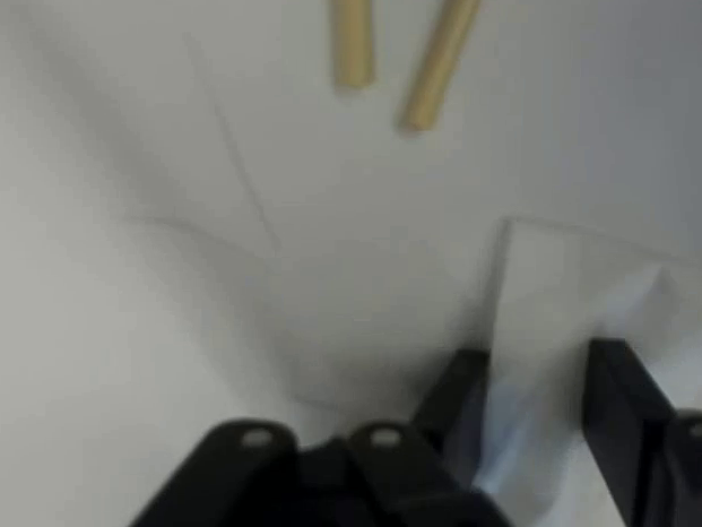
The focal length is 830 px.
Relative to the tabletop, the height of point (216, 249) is 0.0 cm.
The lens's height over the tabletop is 16.1 cm.
